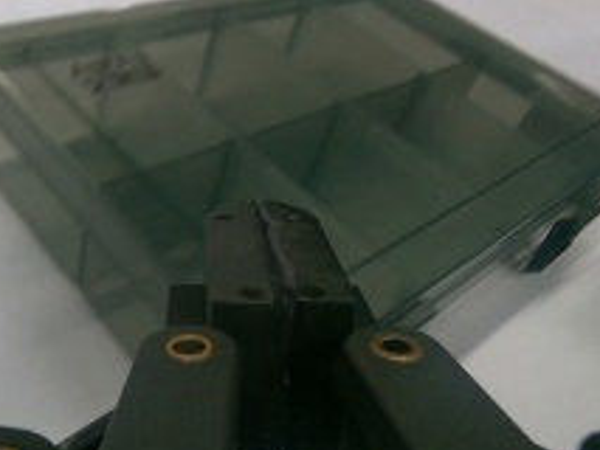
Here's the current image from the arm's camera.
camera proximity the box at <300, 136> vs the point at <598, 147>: the box at <300, 136>
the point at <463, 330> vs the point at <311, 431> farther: the point at <463, 330>
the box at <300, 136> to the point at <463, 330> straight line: 82 millimetres
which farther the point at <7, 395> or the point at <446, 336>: the point at <446, 336>
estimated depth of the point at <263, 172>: 168 millimetres
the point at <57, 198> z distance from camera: 155 millimetres
